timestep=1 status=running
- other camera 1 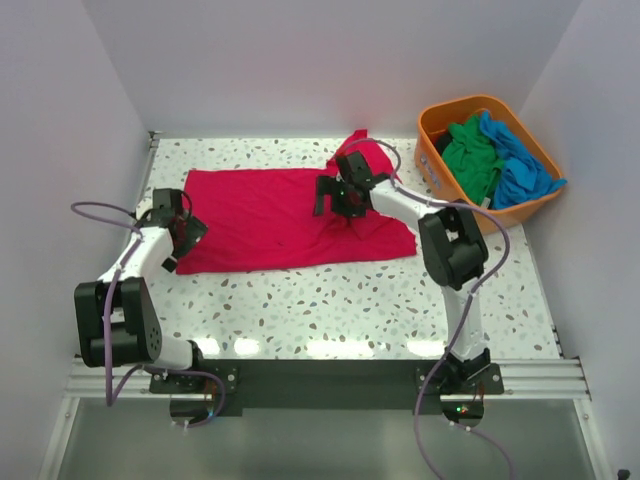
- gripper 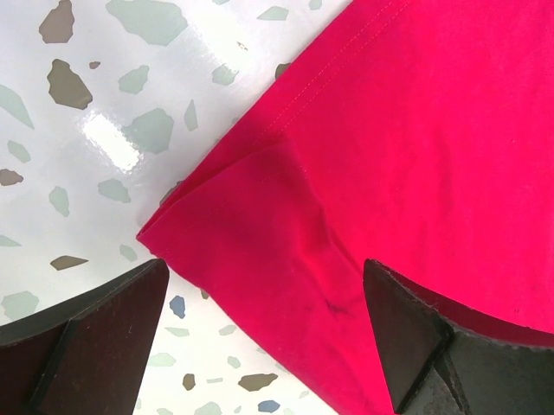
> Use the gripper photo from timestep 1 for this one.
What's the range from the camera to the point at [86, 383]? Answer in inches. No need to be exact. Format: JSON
{"result_in": 3}
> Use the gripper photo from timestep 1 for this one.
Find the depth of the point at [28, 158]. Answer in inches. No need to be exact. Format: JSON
{"result_in": 6}
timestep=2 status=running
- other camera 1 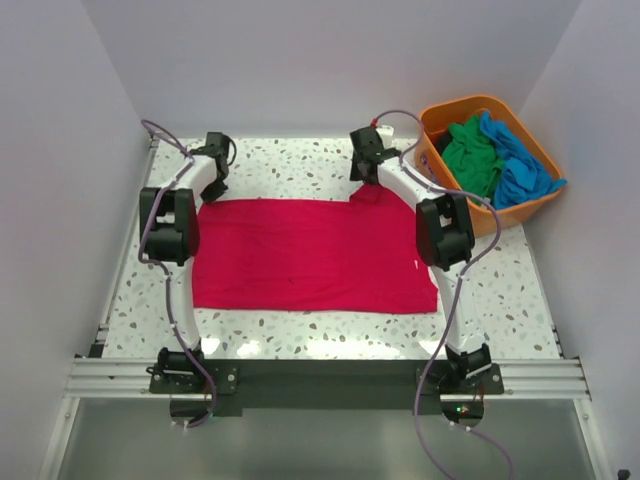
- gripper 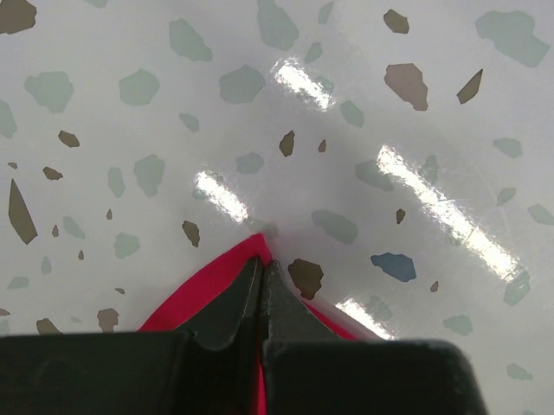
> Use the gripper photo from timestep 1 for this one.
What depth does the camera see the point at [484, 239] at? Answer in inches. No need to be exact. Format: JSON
{"result_in": 9}
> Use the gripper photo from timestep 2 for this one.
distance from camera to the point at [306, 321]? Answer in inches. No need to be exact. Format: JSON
{"result_in": 3}
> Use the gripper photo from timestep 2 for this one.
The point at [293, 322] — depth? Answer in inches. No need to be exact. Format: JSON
{"result_in": 3}
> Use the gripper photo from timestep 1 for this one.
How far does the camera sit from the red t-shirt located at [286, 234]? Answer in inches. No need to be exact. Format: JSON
{"result_in": 8}
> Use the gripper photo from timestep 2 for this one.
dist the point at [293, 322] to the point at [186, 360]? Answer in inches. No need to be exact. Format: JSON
{"result_in": 2}
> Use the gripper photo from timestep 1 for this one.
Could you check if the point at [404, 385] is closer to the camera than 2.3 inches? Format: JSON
{"result": false}
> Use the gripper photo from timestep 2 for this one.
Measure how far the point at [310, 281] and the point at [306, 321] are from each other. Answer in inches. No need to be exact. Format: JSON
{"result_in": 3}
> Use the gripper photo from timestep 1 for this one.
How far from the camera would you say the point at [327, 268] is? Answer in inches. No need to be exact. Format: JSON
{"result_in": 8}
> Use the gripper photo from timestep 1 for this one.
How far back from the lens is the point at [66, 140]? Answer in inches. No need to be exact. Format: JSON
{"result_in": 6}
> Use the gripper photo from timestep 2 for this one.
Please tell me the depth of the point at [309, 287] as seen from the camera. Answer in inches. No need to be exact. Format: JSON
{"result_in": 6}
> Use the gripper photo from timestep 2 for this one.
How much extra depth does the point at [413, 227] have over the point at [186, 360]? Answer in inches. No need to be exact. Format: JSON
{"result_in": 4}
